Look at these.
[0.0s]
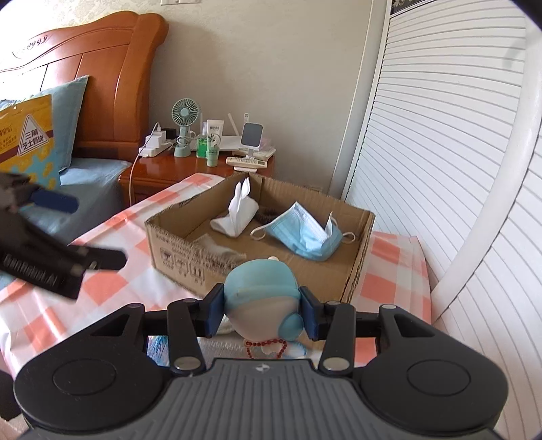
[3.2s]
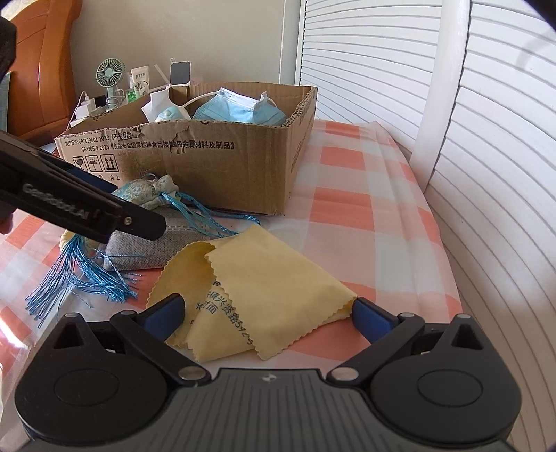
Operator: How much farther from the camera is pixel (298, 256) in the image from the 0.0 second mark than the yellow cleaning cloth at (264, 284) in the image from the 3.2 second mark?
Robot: 232 millimetres.
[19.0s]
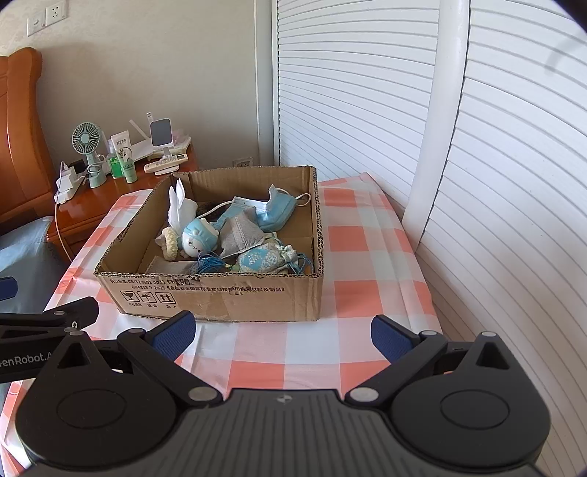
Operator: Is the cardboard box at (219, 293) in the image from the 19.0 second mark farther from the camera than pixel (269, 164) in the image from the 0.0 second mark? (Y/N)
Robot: N.
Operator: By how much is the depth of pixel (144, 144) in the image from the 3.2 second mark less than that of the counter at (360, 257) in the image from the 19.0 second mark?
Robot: 192 millimetres.
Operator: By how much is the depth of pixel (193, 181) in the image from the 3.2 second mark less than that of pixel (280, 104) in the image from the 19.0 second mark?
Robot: 723 millimetres.
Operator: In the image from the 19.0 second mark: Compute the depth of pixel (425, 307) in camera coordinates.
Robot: Roughly 306 millimetres.
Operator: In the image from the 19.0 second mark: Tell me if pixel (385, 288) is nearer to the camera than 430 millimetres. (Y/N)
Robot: Y.
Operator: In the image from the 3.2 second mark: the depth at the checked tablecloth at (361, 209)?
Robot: Roughly 228 millimetres.
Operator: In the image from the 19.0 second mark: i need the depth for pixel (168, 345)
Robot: Roughly 100 millimetres.
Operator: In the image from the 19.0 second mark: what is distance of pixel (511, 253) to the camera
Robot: Roughly 254 millimetres.
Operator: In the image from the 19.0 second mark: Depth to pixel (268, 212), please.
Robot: Roughly 375 millimetres.
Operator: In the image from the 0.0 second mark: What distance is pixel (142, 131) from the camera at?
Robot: Roughly 834 millimetres.
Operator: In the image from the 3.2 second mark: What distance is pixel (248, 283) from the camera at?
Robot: Roughly 139 millimetres.
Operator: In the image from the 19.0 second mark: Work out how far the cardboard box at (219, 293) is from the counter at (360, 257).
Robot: Roughly 207 millimetres.
